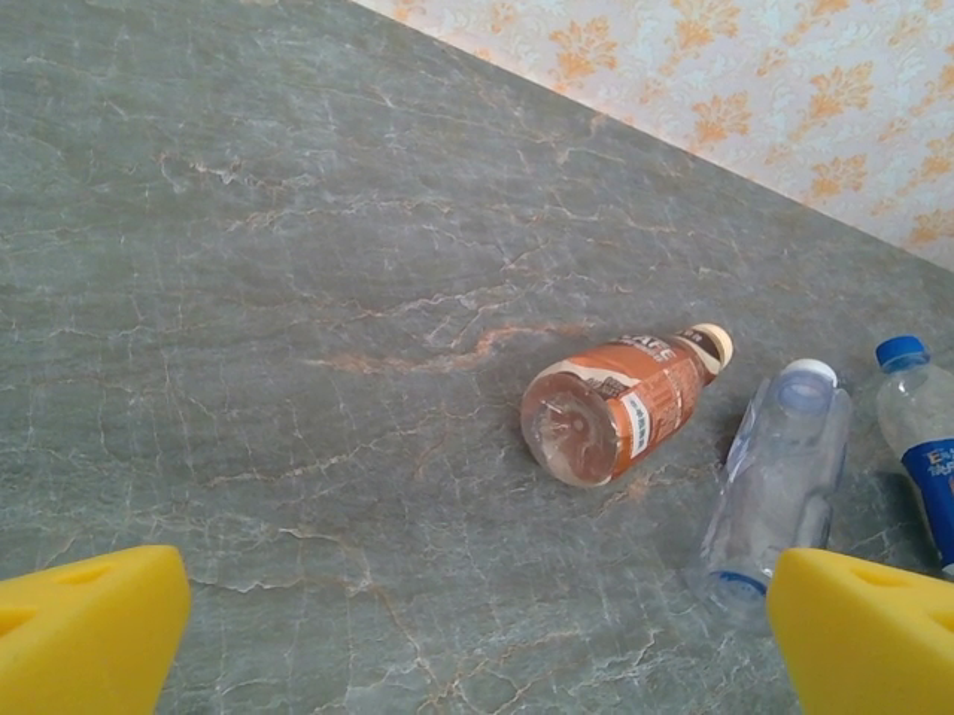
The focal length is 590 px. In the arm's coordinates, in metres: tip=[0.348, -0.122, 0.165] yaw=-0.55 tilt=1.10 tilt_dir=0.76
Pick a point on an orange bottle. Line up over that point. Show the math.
Orange bottle: pixel (619, 425)
Spot straight below the gripper: (293, 668)
Gap right in the picture ≈ 0.109 m
Gap up in the picture ≈ 0.092 m
Picture right, in the arm's axes = (cos(yaw), sin(yaw)) = (cos(-0.55), sin(-0.55)) = (0.853, -0.523)
Picture up, in the arm's axes = (-sin(yaw), cos(yaw)) = (0.523, 0.853)
Move = gap right × picture right + gap up × picture up = 0.109 × (0.853, -0.523) + 0.092 × (0.523, 0.853) = (0.141, 0.021) m
New position = tip + move = (0.348, -0.122) + (0.141, 0.021) = (0.489, -0.101) m
Length of the move = √(0.141² + 0.021²) = 0.143 m
Lined up before moving (within 0.02 m)? 0.143 ≥ 0.02, so no
